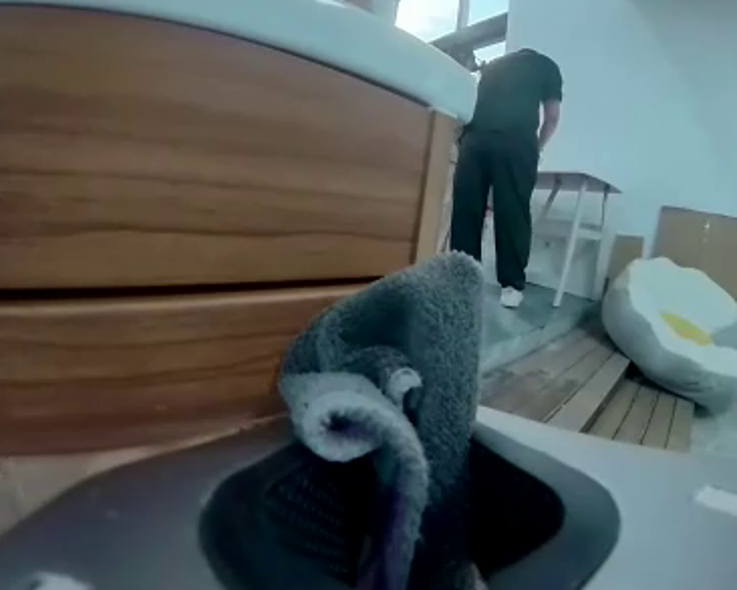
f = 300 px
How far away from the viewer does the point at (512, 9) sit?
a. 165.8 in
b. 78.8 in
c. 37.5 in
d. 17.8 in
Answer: b
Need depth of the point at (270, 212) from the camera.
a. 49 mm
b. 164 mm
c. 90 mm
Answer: c
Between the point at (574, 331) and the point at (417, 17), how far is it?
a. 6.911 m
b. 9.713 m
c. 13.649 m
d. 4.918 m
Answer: d
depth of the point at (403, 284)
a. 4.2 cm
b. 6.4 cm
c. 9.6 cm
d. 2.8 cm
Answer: c
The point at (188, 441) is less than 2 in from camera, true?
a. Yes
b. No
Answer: b
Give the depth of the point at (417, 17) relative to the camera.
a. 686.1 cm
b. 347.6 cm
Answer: b
